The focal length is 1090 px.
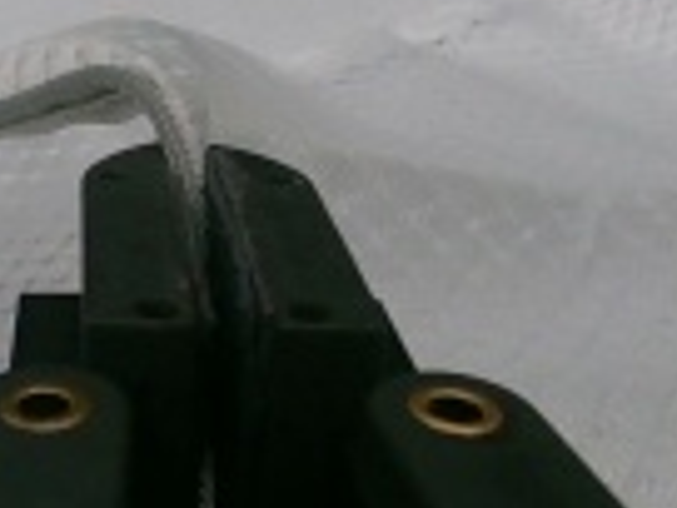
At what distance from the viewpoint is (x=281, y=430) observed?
8.1 centimetres

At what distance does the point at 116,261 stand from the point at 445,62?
0.243m

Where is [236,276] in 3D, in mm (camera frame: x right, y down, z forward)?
(-9, 2, 90)

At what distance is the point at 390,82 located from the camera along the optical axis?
312mm

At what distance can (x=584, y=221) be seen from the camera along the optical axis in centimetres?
27.0

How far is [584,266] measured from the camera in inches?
10.23

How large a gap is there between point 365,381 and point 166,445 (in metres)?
0.016

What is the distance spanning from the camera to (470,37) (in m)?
0.329

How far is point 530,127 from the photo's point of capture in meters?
0.297

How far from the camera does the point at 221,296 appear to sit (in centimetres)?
9.3

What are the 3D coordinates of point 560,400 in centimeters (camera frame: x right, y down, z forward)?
(4.2, 2.9, 23.2)

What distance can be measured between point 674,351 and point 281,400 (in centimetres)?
17.6

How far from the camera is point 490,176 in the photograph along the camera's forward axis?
28.1cm

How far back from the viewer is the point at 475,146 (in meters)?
0.291

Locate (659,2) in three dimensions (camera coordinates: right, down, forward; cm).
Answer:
(9.1, -7.4, 34.2)
